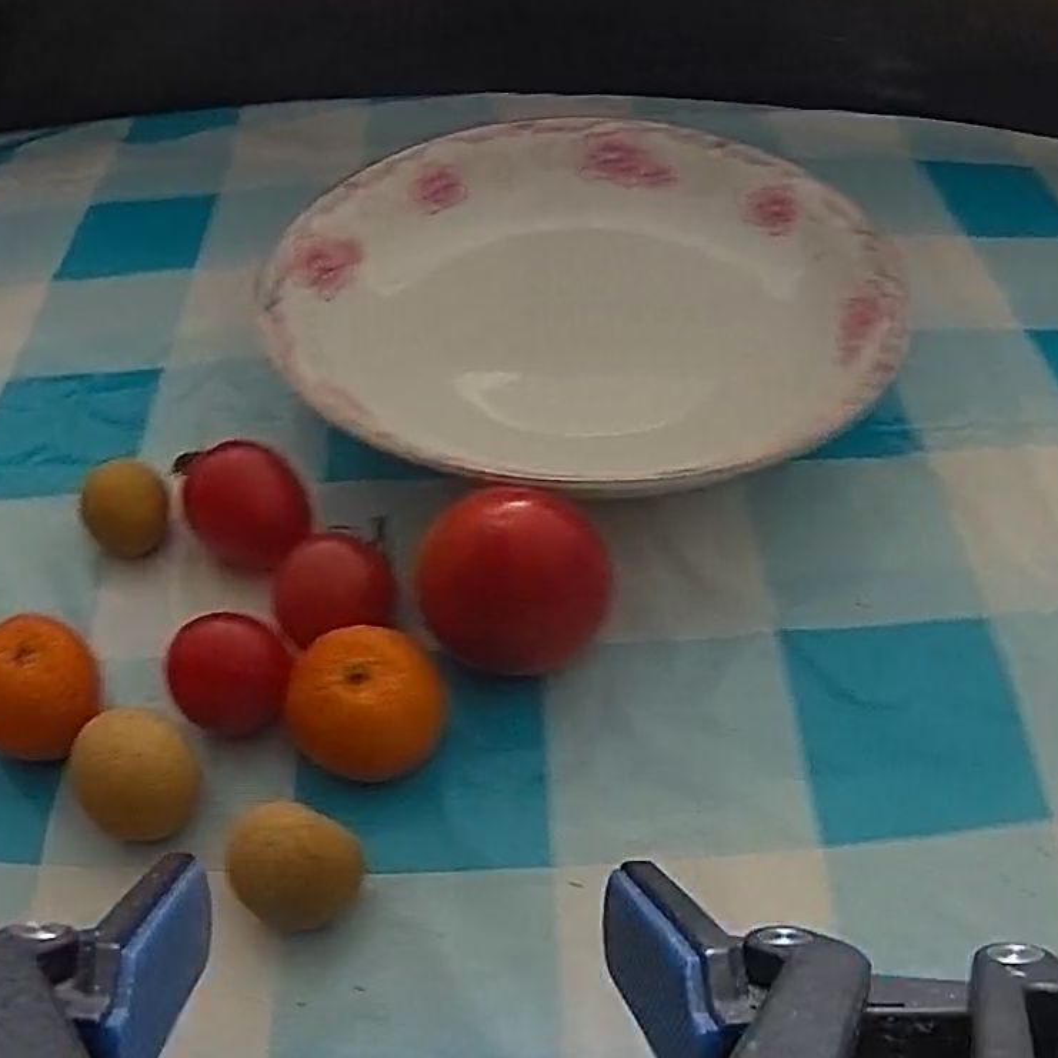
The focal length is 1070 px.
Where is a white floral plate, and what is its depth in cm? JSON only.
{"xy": [587, 300], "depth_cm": 31.1}
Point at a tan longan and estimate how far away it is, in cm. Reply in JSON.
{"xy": [293, 865], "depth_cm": 19.8}
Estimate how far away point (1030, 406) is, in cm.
27.1
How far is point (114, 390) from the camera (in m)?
0.319
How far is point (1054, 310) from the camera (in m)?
0.295
